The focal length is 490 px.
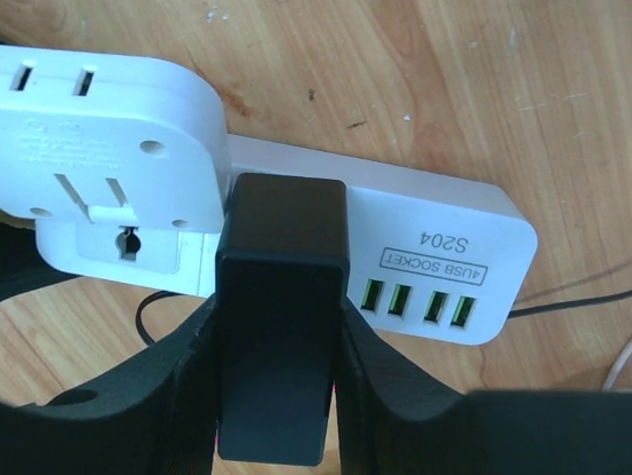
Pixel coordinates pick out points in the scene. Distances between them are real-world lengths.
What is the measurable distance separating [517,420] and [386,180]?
0.419 feet

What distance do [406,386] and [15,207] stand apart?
11.3 cm

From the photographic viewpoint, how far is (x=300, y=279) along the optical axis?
111 mm

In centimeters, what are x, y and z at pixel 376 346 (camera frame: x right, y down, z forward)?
(1.2, 2.2, 10.0)

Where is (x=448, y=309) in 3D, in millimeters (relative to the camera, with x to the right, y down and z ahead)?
(44, 24, 164)

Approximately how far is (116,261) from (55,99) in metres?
0.074

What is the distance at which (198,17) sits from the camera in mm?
157

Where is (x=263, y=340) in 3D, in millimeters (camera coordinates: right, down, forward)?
(-13, 25, 119)

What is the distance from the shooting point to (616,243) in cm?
18.9

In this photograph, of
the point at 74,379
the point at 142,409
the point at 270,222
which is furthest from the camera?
the point at 74,379

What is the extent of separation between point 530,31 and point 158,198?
0.413 feet

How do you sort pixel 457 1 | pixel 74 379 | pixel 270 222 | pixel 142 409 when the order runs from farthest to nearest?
pixel 74 379
pixel 457 1
pixel 270 222
pixel 142 409

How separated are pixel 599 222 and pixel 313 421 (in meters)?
0.131

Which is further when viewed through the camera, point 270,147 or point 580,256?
point 580,256

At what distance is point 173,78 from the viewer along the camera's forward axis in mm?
104

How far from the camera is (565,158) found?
0.175m

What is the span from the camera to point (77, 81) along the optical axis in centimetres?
9.8

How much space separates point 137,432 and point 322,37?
0.439 feet

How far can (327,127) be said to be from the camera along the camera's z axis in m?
0.172

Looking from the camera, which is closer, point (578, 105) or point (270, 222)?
point (270, 222)

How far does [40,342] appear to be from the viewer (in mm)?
217

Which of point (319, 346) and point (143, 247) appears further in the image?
point (143, 247)

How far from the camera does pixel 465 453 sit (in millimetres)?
40
